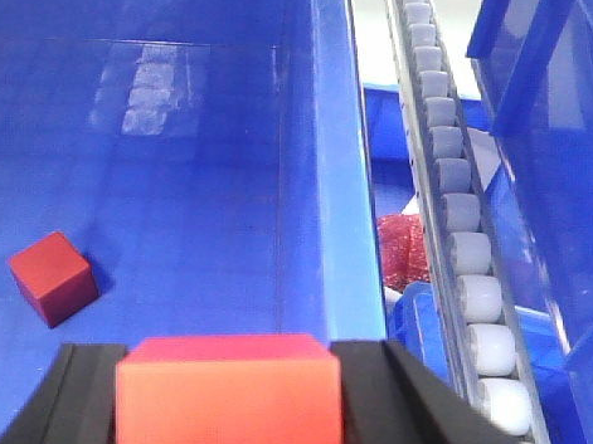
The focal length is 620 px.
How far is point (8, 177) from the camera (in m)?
0.463
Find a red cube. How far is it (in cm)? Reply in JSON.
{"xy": [53, 276], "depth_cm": 36.3}
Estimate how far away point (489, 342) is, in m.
0.392
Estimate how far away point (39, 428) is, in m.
0.088
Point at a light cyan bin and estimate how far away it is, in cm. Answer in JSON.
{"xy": [142, 96], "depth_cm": 52.5}
